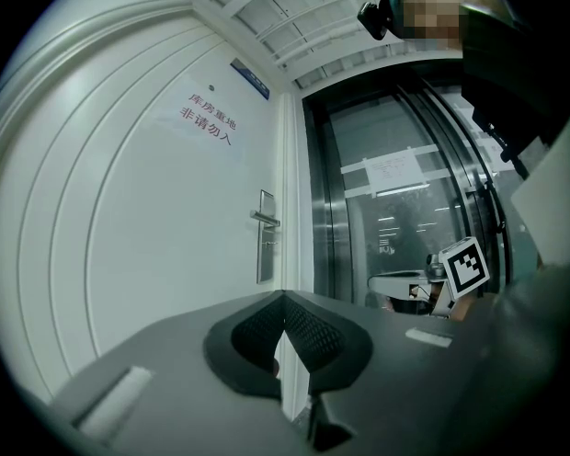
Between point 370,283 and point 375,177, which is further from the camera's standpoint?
point 375,177

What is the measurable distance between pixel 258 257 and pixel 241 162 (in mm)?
328

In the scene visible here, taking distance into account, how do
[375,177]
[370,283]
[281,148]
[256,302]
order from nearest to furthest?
1. [256,302]
2. [370,283]
3. [281,148]
4. [375,177]

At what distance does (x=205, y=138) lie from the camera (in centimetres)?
32.3

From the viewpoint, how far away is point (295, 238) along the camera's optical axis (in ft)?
1.829

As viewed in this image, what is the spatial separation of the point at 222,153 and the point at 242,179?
104 millimetres

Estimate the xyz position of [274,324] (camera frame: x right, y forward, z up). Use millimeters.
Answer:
(-8, 91, -71)

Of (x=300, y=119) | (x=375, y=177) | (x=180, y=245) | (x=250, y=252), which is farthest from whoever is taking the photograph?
(x=300, y=119)

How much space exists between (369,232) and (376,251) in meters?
0.110

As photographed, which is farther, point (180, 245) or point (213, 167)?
point (213, 167)

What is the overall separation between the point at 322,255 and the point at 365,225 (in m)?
0.291

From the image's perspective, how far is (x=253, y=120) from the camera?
0.495 m

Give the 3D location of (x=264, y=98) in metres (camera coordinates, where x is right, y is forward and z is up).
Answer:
(-0.113, 0.578, 0.703)

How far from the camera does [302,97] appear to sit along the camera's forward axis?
1088 millimetres

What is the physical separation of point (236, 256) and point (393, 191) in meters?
0.839

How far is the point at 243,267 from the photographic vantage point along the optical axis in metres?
0.397

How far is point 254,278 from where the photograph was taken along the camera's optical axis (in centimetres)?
42.4

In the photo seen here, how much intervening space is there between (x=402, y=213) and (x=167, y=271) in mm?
956

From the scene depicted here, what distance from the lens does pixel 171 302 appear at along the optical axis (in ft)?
0.745

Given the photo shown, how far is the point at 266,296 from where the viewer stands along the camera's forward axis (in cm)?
9.8

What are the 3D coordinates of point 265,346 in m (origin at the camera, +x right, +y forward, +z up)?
(-0.014, 0.081, -0.084)

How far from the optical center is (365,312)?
0.070 metres

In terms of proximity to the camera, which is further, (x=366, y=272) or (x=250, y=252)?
(x=366, y=272)
